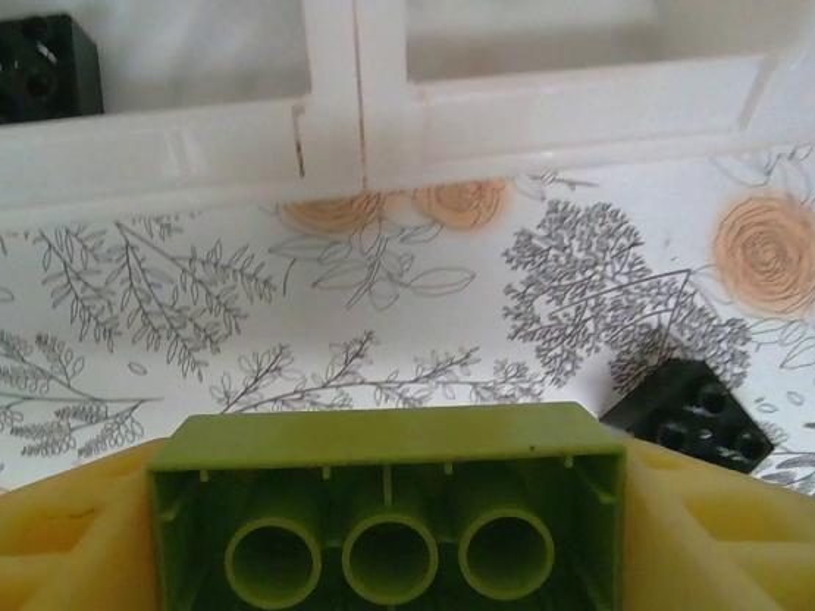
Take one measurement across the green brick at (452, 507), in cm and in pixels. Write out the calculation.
True size ~ 6.9 cm
Edge pixels: (153, 507), (621, 507)
Size in pixels = 621 - 153 = 468 px
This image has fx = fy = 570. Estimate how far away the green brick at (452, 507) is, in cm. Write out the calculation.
Depth = focal length * true size / size in pixels = 570 * 6.9 / 468 = 8.4 cm
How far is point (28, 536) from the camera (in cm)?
7.4
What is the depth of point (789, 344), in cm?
18.5
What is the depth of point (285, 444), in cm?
8.0
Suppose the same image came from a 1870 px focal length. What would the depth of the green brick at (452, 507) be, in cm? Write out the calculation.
Depth = focal length * true size / size in pixels = 1870 * 6.9 / 468 = 27.6 cm
